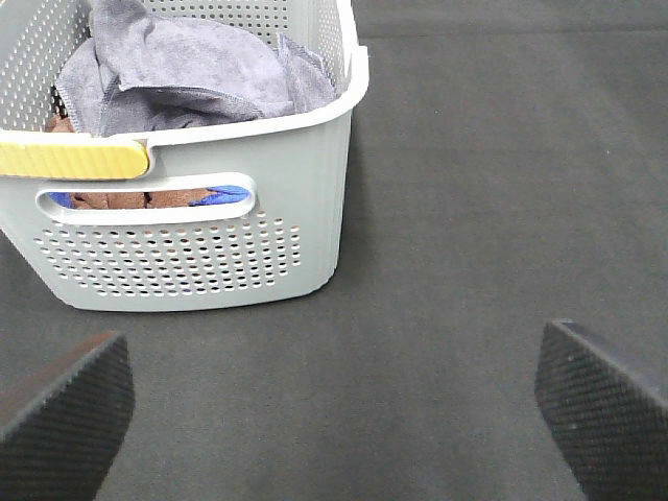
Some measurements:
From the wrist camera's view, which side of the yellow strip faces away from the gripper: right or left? left
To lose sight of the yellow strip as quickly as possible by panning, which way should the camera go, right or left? right
